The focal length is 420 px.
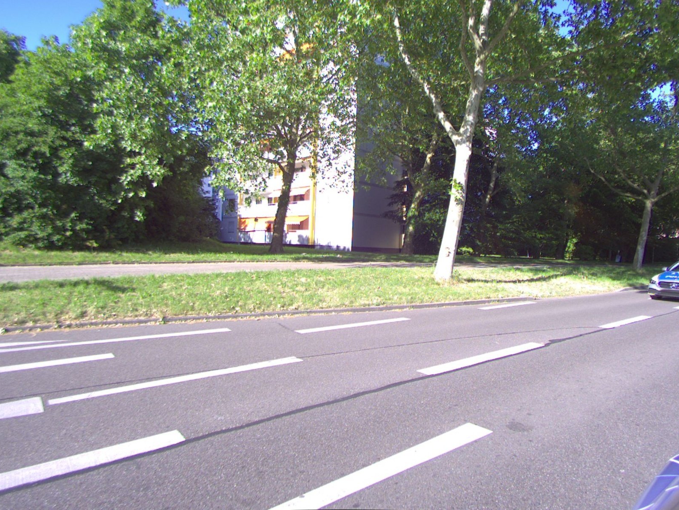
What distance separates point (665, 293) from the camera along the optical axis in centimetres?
1444

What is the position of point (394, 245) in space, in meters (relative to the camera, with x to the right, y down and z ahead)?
(5.48, -0.93, 41.40)

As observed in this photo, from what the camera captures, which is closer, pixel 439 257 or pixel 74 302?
pixel 74 302

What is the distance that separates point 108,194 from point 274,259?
676 centimetres

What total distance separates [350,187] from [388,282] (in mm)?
25175

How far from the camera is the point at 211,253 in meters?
18.3

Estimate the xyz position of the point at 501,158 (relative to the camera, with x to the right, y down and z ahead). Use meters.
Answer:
(10.90, -6.23, 28.02)

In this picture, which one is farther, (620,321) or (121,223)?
(121,223)

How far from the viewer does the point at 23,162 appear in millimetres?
14615

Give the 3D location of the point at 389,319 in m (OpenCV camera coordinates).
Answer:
(1.08, 1.34, 9.03)

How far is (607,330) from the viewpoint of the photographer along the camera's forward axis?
27.3 feet

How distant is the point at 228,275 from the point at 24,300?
15.9 ft

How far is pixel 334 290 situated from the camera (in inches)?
455

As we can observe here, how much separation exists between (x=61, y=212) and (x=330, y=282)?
35.3 ft

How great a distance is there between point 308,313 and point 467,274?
9356mm

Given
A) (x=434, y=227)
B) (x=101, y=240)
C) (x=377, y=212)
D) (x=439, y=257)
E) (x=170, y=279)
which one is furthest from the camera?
(x=377, y=212)

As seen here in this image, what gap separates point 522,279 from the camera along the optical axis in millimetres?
17608

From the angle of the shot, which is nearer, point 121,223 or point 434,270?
point 434,270

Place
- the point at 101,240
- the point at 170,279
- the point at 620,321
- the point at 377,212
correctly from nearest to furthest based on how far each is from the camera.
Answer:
the point at 620,321, the point at 170,279, the point at 101,240, the point at 377,212

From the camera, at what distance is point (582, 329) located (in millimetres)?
8367

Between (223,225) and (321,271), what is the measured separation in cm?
4238

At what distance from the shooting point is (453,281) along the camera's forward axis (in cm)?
1400

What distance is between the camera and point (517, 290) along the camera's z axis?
45.4 ft
